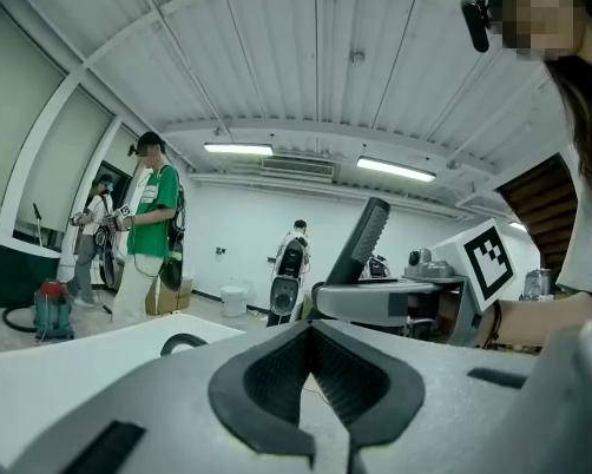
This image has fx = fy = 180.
Which one is closer up, the spot at (238, 185) or the spot at (215, 146)? -> the spot at (215, 146)
Quick one: depth of the spot at (224, 158) in feet? A rough figure will do. Spell it out. -> twelve feet
How far into the scene is the spot at (348, 226), counting from the camera in feet? A rough figure will do. Spell it out. -> twelve feet
Estimate depth: the spot at (260, 234). [feet] A rough figure will do. Spell it out. -> twelve feet
